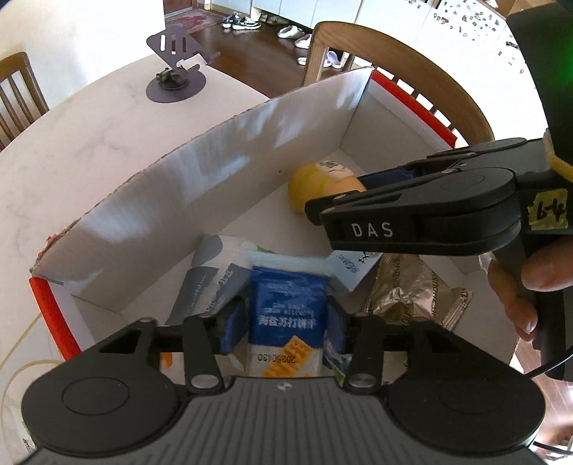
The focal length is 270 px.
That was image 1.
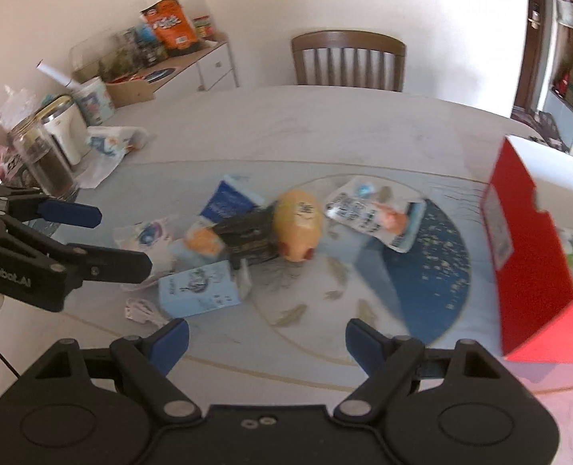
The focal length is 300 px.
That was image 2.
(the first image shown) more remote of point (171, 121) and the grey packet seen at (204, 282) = point (171, 121)
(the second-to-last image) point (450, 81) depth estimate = 382 mm
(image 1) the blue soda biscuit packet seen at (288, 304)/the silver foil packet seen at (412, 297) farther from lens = the silver foil packet
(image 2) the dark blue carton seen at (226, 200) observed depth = 294 mm
